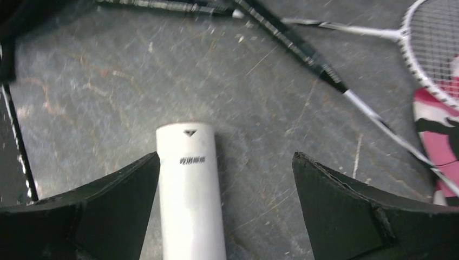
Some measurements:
[request] To drag a cursor across this photo from the long white tube at <191, 221> to the racket at <294, 40>, which way would you move the mouse, right or left?
[reply] right
[request] In image pixel coordinates, with x growing rightward, does the long white tube at <191, 221> have a larger x value than the racket at <294, 40>?
[reply] no
